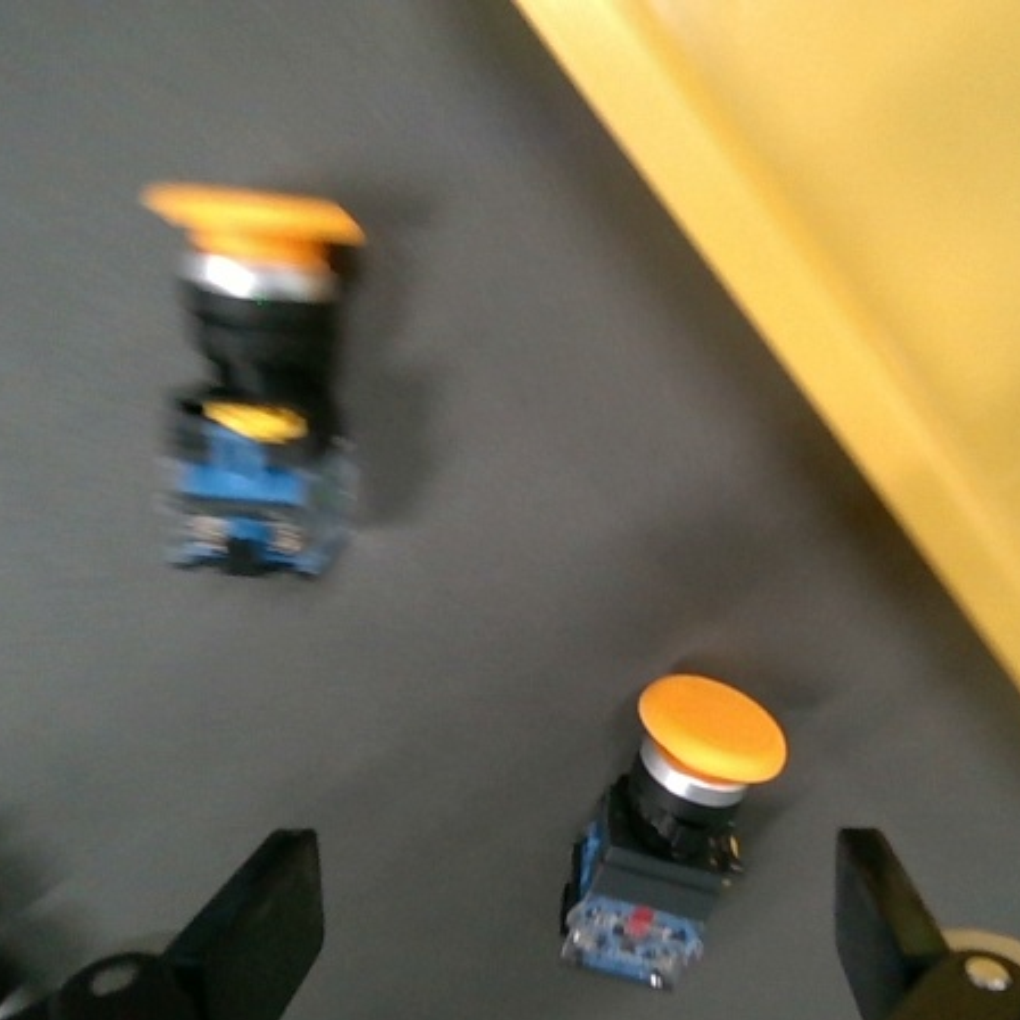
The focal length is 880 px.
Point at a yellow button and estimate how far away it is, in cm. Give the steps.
Location: (706, 722)
Endpoints: (649, 687), (778, 773)
Size in the image = √((778 - 649)² + (773 - 687)²) = 155 px
True size ≈ 3.8 cm
Distance = focal length · true size / size in the image = 880 · 3.8 / 155 = 21.6 cm
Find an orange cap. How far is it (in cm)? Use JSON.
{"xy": [251, 226], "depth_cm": 17.1}
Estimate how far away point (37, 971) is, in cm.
25.0
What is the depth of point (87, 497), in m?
0.212
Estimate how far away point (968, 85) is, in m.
0.195
